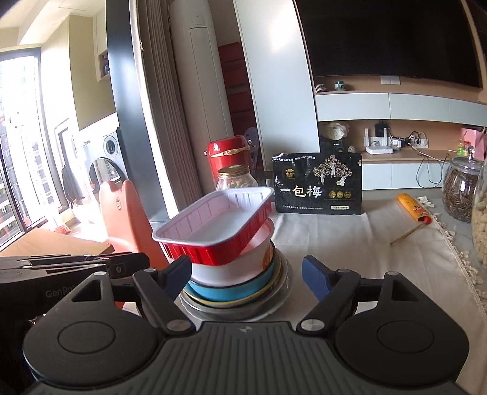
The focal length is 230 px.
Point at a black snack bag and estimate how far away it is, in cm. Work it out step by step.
Location: (318, 188)
Opposite edges: (317, 152), (317, 214)
Size in pixels = 214 - 152 = 62 px
Actual size ≈ 16.3 cm
Depth = focal length * actual size / size in pixels = 230 * 16.3 / 62 = 60.5 cm
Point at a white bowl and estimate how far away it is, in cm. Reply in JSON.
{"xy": [237, 261], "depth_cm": 25.9}
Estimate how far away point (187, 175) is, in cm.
168.4
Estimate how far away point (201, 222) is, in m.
0.350
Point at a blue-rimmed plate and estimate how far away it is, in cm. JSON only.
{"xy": [231, 292], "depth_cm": 27.2}
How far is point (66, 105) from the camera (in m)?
1.569
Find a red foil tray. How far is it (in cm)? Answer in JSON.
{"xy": [213, 225], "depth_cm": 35.1}
